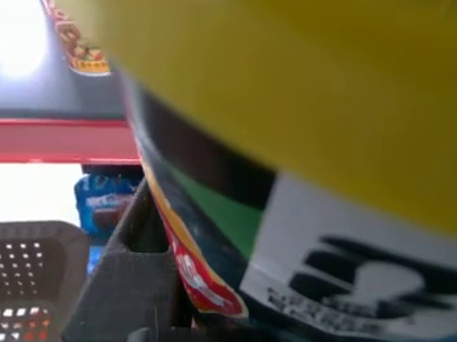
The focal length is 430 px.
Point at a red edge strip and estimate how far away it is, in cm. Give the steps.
Position in the image: (53, 141)
Edge pixels: (47, 162), (48, 119)
Apparent span = √((48 - 47)² + (162 - 119)²) = 43 px
True span ≈ 3.8 cm
Distance = focal length · true span / apparent span = 430 · 3.8 / 43 = 38.0 cm
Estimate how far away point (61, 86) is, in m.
0.392
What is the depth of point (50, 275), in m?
0.349
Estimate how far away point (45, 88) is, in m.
0.386
